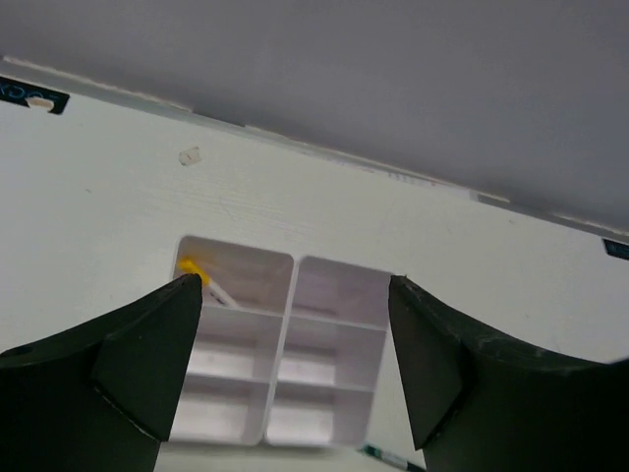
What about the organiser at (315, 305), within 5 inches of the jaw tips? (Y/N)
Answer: N
